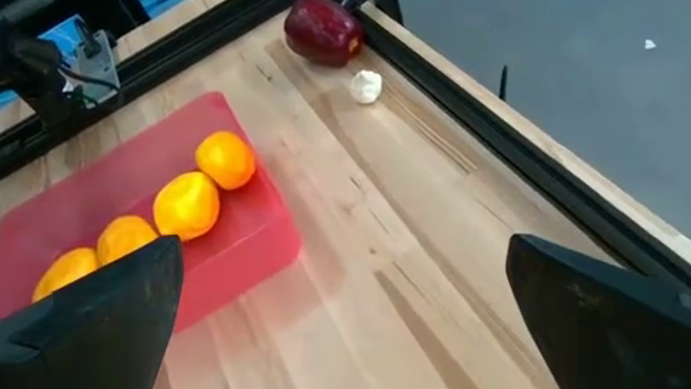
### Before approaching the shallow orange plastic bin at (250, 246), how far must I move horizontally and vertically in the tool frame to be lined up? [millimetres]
left: 56, down: 114

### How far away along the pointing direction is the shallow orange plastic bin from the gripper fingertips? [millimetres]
209

